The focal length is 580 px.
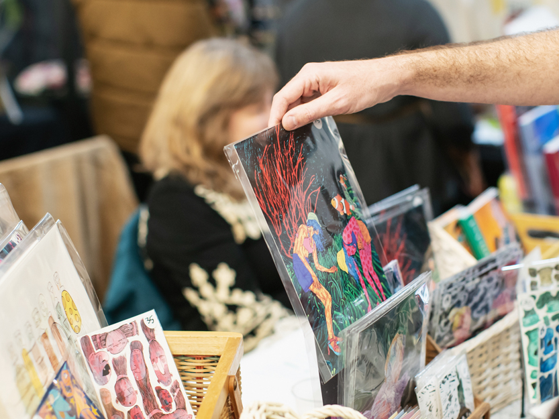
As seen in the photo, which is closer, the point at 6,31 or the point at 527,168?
the point at 527,168

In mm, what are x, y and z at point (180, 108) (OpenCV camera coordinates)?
(-275, -281, 1643)

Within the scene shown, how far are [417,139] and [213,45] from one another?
80 cm

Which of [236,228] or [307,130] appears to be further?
[236,228]

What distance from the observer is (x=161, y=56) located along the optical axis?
7.71 feet

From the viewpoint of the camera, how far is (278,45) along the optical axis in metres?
2.10

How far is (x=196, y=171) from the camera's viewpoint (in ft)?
5.11

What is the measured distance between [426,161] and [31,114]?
5.71 feet

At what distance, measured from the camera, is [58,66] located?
2867 mm

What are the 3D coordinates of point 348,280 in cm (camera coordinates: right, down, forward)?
(9, 9, 76)

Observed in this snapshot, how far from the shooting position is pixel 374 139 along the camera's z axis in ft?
6.52

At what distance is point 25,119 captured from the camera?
100 inches

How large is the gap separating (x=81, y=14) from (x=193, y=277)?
4.82 feet

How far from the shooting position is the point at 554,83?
3.03ft

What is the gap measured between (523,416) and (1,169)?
1625 mm

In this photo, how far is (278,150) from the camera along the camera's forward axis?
73 centimetres

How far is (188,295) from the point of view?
1.47 meters

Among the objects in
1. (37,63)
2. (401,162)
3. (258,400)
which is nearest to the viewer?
(258,400)

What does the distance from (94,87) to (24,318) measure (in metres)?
2.11

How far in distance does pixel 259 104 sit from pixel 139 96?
3.07 feet

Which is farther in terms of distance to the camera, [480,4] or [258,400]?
[480,4]

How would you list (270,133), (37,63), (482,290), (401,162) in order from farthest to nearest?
(37,63)
(401,162)
(482,290)
(270,133)

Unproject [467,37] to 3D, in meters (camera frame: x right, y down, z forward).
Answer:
(0.76, -0.69, 2.33)
